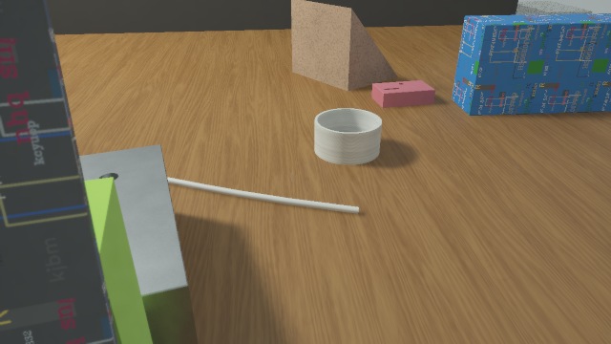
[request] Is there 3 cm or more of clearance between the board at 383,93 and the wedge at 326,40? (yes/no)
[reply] Yes.
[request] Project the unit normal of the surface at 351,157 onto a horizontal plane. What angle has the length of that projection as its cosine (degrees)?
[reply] 0
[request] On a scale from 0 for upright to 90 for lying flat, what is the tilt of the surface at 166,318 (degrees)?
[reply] 0
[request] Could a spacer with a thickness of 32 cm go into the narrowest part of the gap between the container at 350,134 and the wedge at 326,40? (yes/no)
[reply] No.
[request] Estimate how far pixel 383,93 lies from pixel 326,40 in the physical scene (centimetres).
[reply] 13
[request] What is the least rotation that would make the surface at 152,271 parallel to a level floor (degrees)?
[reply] 0
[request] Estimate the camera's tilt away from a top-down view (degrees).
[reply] 62
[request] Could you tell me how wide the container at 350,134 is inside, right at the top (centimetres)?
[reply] 6
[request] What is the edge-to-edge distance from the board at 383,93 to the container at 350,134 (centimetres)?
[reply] 10
